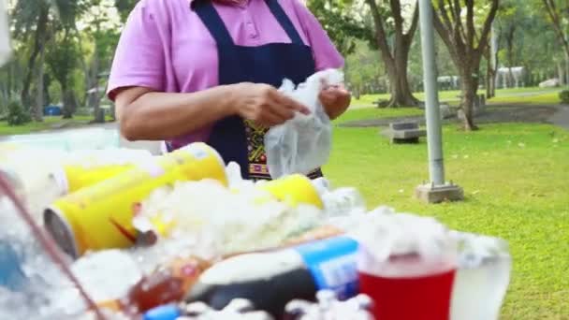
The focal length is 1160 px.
Estimate the distance between the camera and the clear plastic bag. A rough figure will do.
Answer:
2.3 metres.
how long is the clear plastic bag
A rough figure will do.
Answer:
0.2 metres.
